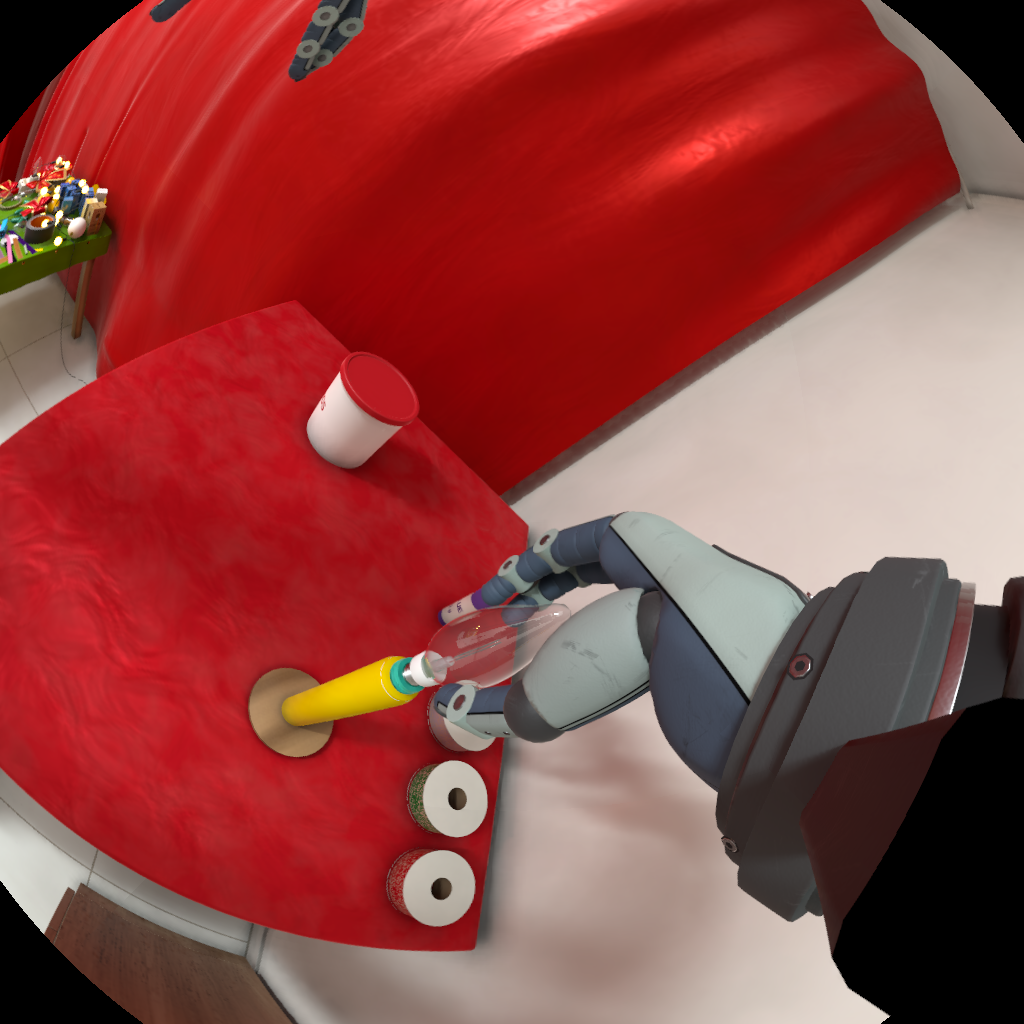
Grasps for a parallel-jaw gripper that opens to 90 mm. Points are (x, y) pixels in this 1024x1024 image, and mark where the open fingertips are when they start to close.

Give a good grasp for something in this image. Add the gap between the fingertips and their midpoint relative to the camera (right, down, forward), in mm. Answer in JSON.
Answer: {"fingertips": [[444, 838], [445, 759]], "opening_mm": 90, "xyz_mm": [-70, 296, 311]}

